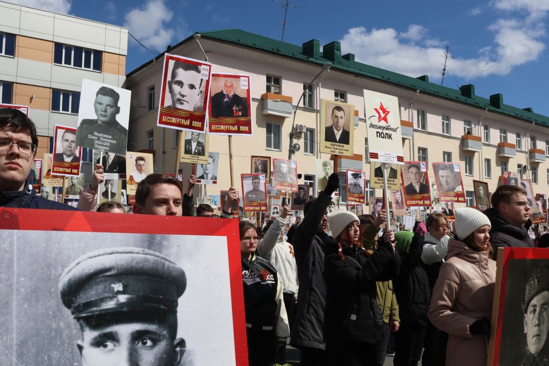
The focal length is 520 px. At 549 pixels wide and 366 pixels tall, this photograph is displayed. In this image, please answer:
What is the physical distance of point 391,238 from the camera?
4.16 metres

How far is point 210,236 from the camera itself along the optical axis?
2.28 metres

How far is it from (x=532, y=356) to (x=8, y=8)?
1363 inches

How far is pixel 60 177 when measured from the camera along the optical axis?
60.5 feet

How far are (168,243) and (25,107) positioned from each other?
9768mm

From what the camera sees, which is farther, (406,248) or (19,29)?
(19,29)

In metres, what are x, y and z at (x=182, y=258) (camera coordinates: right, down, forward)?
(-0.38, 0.32, 2.16)

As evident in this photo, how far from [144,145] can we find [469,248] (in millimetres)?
32315

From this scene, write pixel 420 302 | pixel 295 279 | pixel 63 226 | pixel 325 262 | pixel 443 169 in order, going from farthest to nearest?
pixel 443 169 → pixel 295 279 → pixel 420 302 → pixel 325 262 → pixel 63 226

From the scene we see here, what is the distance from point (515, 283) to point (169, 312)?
7.77ft

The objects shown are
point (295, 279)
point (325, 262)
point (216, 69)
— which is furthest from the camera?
point (216, 69)

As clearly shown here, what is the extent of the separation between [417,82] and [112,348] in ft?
151

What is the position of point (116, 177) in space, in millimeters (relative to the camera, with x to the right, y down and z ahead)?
(-4272, -153, 14016)

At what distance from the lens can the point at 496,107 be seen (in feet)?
163

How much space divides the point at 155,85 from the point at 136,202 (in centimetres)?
3210

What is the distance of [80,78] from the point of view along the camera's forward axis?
32699 millimetres

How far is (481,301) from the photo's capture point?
344 centimetres

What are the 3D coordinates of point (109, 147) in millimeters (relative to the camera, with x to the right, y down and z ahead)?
(-2643, -575, 8325)

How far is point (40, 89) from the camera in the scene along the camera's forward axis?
31896 millimetres

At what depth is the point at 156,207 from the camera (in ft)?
9.47

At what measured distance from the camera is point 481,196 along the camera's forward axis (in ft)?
58.4

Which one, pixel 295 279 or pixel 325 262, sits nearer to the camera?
pixel 325 262

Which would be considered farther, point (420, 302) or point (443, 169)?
point (443, 169)
